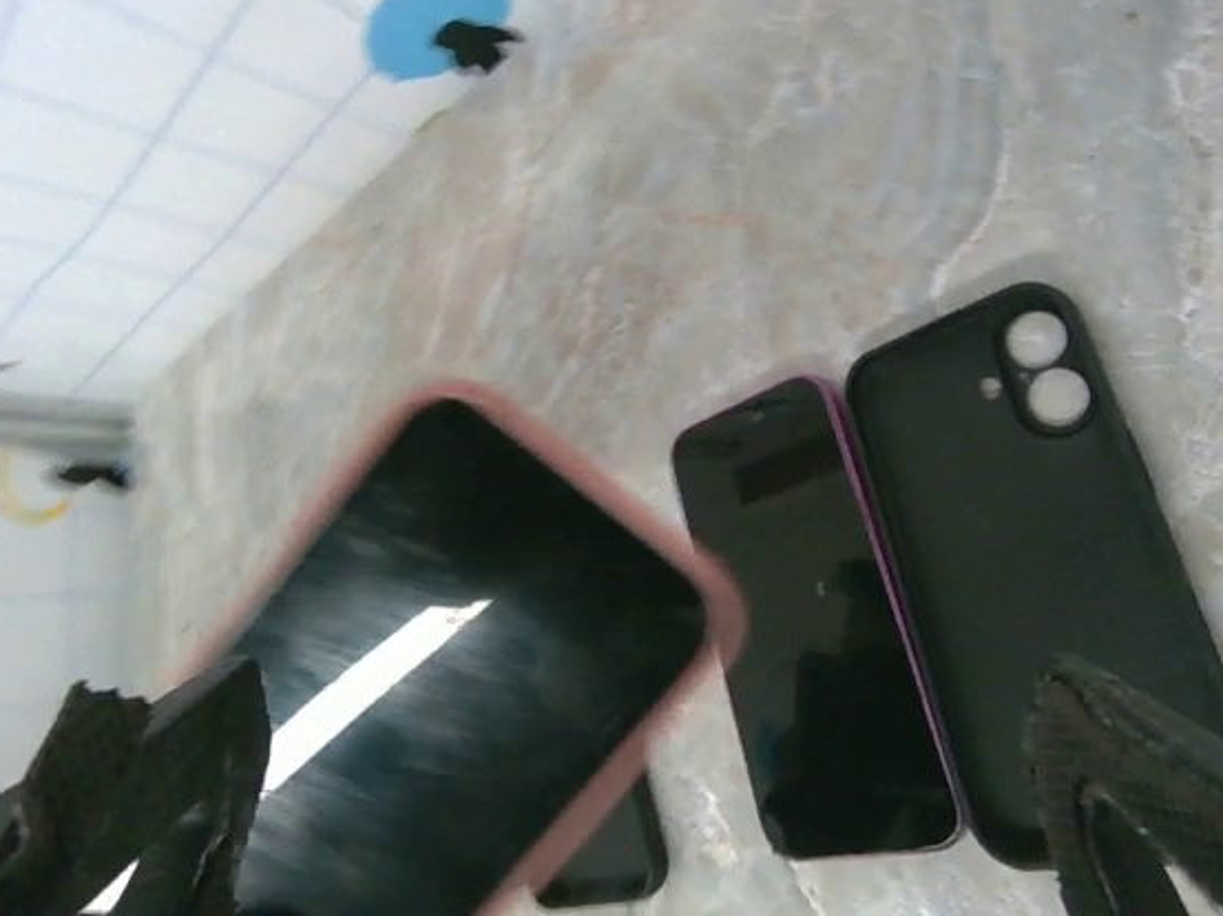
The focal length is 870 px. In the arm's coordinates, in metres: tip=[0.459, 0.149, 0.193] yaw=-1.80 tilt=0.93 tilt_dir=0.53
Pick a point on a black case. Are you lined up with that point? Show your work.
Black case: pixel (1025, 534)
Where the gripper would land if lowered vertically: (1112, 603)
Offset right in the picture ≈ -0.021 m
Offset up in the picture ≈ 0.018 m
Picture right, in the arm's axes = (cos(yaw), sin(yaw)) = (cos(-1.80), sin(-1.80)) = (-0.227, -0.974)
Picture up, in the arm's axes = (-sin(yaw), cos(yaw)) = (0.974, -0.227)
Move = offset right * picture right + offset up * picture up = -0.021 * (-0.227, -0.974) + 0.018 * (0.974, -0.227) = (0.022, 0.016) m
Target = tip + move = (0.459, 0.149) + (0.022, 0.016) = (0.481, 0.165) m
Distance to move = sqrt(0.022^2 + 0.016^2) = 0.027 m
Lined up (within 0.02 m)? 0.027 >= 0.02, so no
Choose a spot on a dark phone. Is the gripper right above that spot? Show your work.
Dark phone: pixel (620, 866)
Where the gripper would land if lowered vertically: (1112, 603)
Offset right in the picture ≈ -0.176 m
Offset up in the picture ≈ -0.106 m
Picture right, in the arm's axes = (cos(yaw), sin(yaw)) = (cos(-1.80), sin(-1.80)) = (-0.227, -0.974)
Picture up, in the arm's axes = (-sin(yaw), cos(yaw)) = (0.974, -0.227)
Move = offset right * picture right + offset up * picture up = -0.176 * (-0.227, -0.974) + (-0.106) * (0.974, -0.227) = (-0.063, 0.195) m
Target = tip + move = (0.459, 0.149) + (-0.063, 0.195) = (0.396, 0.344) m
Distance to move = sqrt((-0.063)^2 + 0.195^2) = 0.205 m
Lined up (within 0.02 m)? 0.205 >= 0.02, so no
